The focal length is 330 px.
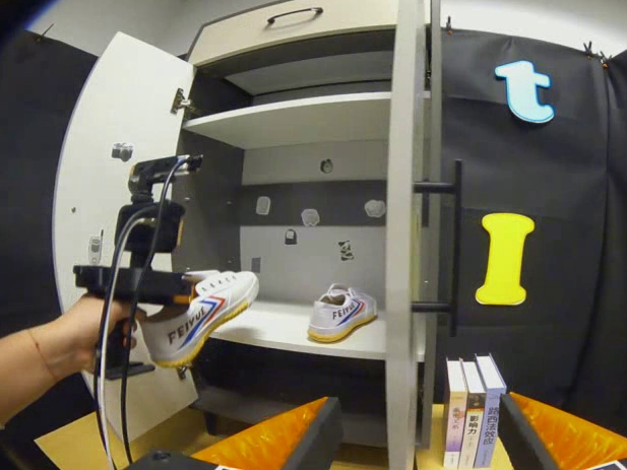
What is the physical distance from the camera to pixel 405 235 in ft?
0.667

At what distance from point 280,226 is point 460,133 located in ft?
2.114

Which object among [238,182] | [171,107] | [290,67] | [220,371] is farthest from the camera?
[238,182]

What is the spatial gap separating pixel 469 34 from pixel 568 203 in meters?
0.821

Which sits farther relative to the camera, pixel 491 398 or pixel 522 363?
pixel 522 363

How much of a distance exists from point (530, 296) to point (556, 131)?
0.666 meters

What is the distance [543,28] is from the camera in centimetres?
82.5

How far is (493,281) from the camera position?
90.4 centimetres

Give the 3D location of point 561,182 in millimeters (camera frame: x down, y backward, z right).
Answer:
(-219, -829, 791)

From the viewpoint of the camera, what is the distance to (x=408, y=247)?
0.203 metres

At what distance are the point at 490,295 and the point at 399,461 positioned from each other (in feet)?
2.809

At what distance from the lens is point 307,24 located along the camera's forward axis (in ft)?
1.639

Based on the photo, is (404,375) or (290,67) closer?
(404,375)

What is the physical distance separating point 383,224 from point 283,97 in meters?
0.484

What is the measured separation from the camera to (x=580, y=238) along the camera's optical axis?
32.04 inches

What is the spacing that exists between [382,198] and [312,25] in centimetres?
47.2

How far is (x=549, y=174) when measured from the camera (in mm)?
841

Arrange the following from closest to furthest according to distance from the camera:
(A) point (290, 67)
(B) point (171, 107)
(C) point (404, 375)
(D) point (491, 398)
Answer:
(C) point (404, 375) < (D) point (491, 398) < (B) point (171, 107) < (A) point (290, 67)

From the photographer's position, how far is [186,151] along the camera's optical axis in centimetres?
65.0

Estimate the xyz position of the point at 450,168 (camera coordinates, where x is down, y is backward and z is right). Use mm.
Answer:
(-247, -937, 417)

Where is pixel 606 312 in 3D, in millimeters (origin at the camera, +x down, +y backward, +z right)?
(293, -732, 957)

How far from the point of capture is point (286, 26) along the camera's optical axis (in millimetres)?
515

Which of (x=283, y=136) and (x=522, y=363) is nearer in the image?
(x=283, y=136)
